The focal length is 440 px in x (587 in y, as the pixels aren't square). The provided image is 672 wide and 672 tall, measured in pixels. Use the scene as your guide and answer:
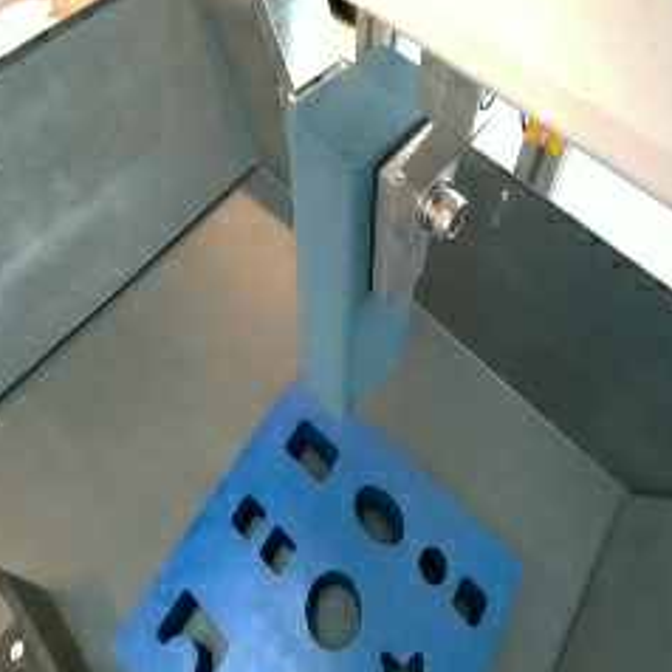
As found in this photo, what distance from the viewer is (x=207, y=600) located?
0.34 metres

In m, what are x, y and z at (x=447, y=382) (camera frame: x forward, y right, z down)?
(0.470, 0.119, 0.037)

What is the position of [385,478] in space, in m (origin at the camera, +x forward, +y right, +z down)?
(0.376, 0.042, 0.091)

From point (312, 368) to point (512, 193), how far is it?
0.28m

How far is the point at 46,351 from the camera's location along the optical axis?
47.9 cm

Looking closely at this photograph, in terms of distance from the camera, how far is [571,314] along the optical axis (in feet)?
1.28

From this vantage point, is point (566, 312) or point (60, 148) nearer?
point (566, 312)

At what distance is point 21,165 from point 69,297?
11.3 centimetres

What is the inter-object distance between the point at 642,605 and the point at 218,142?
574 millimetres

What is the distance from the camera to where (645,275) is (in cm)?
34.1

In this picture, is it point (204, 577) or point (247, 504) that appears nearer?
point (204, 577)

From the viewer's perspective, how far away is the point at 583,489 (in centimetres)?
42.3

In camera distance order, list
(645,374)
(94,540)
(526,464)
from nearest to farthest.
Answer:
1. (645,374)
2. (94,540)
3. (526,464)

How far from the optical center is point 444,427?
1.472 feet

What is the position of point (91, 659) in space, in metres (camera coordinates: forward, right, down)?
(0.363, -0.204, 0.203)

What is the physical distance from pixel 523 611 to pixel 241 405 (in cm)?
29.9

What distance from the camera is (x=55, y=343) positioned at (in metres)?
0.48

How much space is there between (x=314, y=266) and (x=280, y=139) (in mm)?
444

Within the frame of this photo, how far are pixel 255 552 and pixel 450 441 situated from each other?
0.21 metres

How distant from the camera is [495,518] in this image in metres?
0.41

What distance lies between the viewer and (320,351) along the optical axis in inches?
6.68

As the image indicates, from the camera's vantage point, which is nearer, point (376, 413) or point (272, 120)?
point (376, 413)

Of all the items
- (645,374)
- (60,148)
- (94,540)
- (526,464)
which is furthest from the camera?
(60,148)
